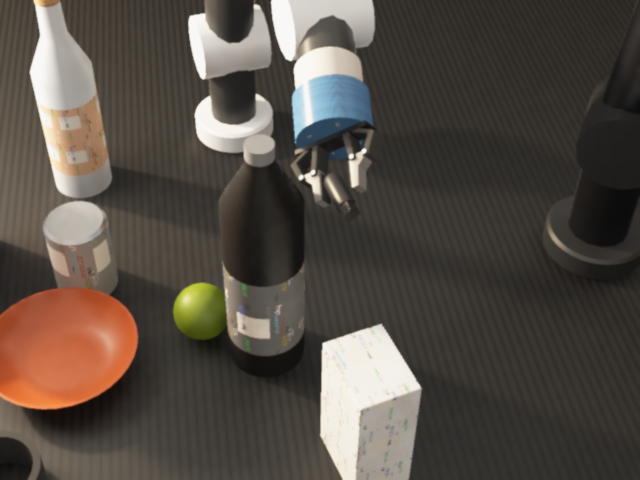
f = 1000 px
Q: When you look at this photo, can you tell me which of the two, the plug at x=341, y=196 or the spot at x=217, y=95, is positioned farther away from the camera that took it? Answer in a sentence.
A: I think the spot at x=217, y=95.
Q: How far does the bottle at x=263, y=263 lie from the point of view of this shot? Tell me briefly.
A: Somewhere near 40.0 inches.
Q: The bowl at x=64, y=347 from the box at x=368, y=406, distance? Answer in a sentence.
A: I get 16.7 inches.
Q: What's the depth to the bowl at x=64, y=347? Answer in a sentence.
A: Its depth is about 46.1 inches.
